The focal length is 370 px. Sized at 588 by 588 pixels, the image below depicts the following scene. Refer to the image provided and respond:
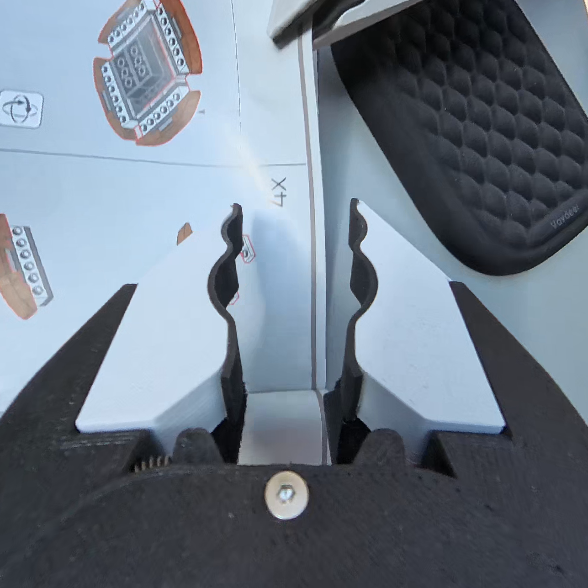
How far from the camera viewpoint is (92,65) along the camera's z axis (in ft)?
0.501

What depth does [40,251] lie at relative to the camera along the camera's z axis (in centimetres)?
14.8

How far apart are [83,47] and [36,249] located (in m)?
0.094

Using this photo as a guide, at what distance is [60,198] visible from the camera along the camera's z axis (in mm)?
150

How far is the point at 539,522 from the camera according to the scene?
5.6 cm

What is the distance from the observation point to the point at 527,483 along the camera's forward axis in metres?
0.060

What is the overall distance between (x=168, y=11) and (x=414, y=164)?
0.472 ft

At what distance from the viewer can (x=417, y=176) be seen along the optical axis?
0.593ft

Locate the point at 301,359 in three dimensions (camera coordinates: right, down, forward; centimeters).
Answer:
(0.4, 2.7, 17.5)

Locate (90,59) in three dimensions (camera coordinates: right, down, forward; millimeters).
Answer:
(-92, -108, 152)

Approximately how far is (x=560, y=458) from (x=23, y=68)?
21.7 centimetres

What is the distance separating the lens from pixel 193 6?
0.537 ft

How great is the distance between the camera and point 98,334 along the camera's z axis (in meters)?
0.082

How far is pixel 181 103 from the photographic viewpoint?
6.39 inches

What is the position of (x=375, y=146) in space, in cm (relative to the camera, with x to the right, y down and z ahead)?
(4.4, -8.2, 18.8)
